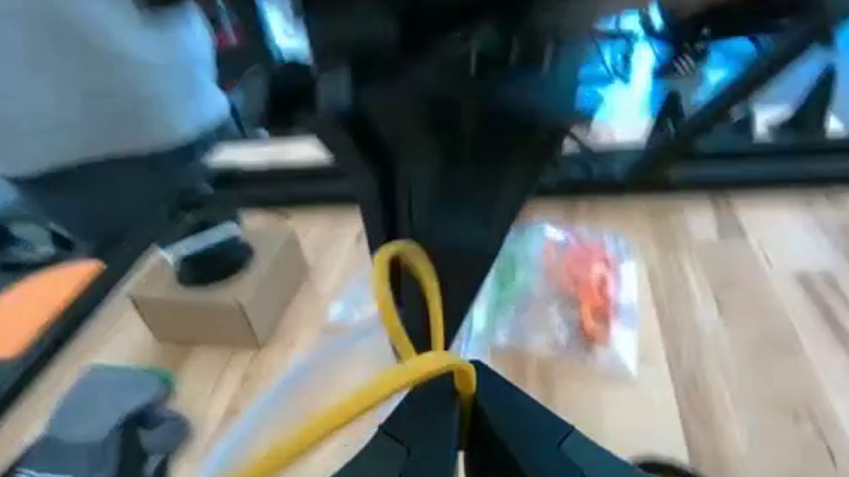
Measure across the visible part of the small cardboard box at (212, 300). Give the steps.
Actual span ~ 14.3 cm
Edges: (144, 322), (307, 271)
Span in the image = sqrt((307 - 144)**2 + (322 - 271)**2) = 171 px
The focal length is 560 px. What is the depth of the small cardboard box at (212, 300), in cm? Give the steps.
Distance = focal length * actual span / span in the image = 560 * 14.3 / 171 = 46.8 cm
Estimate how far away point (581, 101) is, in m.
0.14
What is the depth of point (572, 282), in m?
0.45
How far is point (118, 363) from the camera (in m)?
0.46
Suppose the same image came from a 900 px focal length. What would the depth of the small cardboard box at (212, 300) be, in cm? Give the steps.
Distance = focal length * actual span / span in the image = 900 * 14.3 / 171 = 75.3 cm
